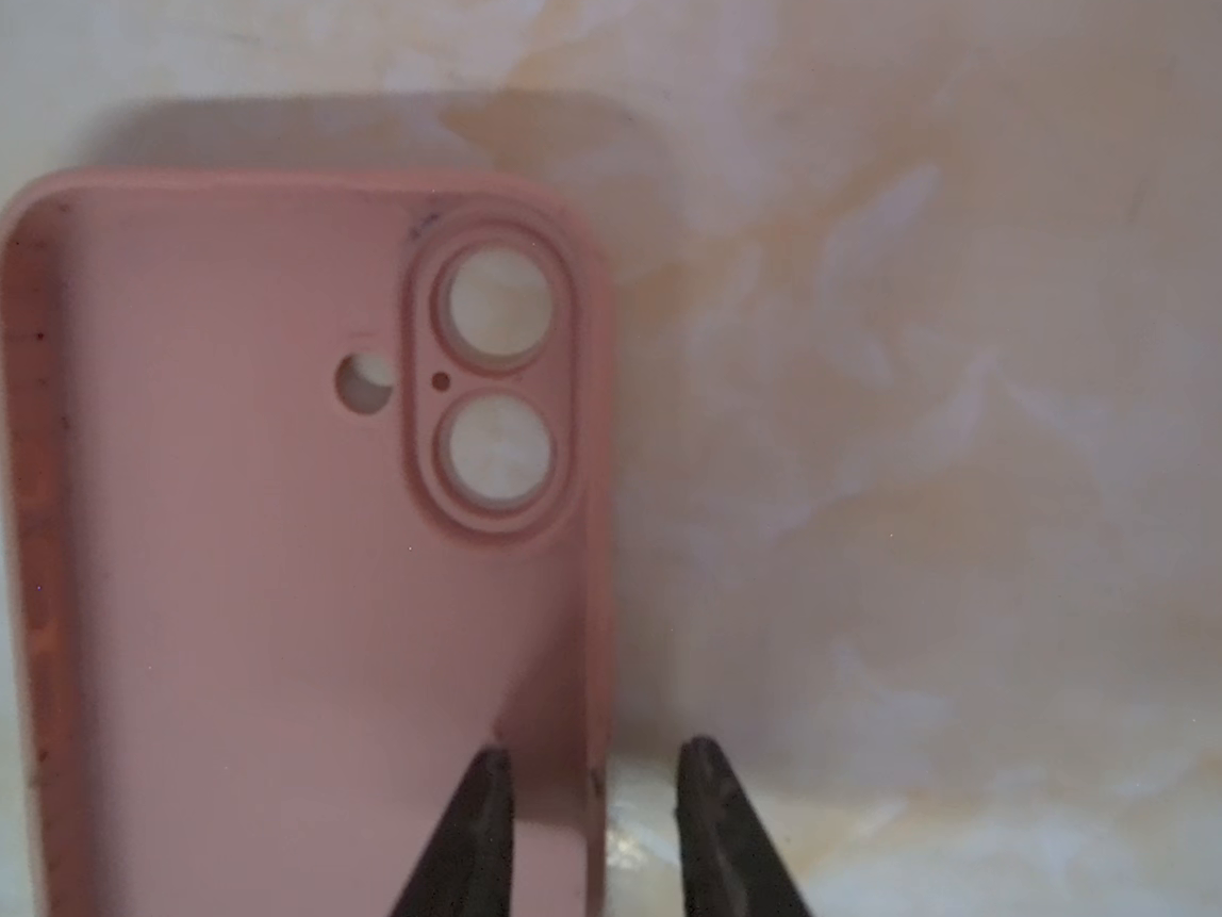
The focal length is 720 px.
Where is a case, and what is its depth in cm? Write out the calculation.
Pixel: (292, 623)
Endpoints: (17, 606), (609, 606)
Span in pixels = 609 - 17 = 592 px
Real span ≈ 8.0 cm
Distance = focal length × real span / span in pixels = 720 × 8.0 / 592 = 9.7 cm
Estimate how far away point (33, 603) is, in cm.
9.8
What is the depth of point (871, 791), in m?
0.10
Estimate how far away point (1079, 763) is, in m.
0.10
